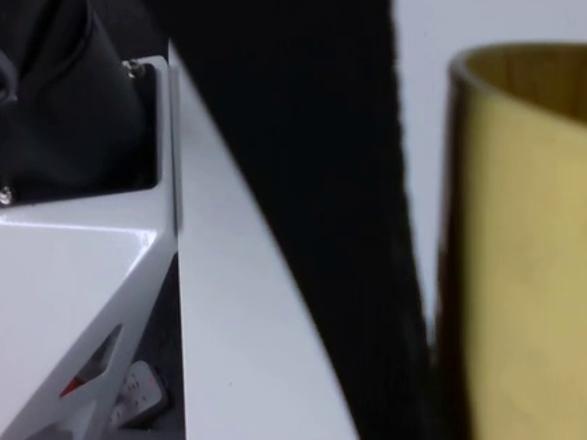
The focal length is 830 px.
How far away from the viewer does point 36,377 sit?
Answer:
47.5 centimeters
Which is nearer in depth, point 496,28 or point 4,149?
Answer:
Point 4,149
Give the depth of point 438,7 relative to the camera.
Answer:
50.1 centimeters
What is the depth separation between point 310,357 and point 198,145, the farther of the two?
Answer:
7.0 centimeters
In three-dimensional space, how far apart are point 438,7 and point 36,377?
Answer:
31.7 centimeters
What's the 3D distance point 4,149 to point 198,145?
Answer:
11.6 centimeters
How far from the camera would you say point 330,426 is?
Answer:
40.5 centimeters
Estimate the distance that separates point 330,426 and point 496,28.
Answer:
24.8 centimeters
